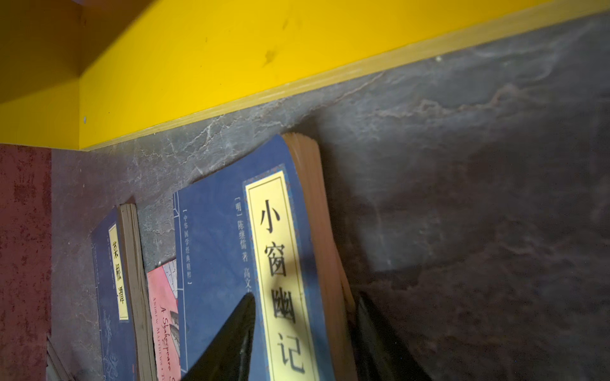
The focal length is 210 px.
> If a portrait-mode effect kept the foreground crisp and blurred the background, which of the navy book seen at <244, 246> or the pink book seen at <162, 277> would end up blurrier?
The pink book.
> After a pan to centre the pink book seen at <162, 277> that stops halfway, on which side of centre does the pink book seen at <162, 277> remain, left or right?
Left.
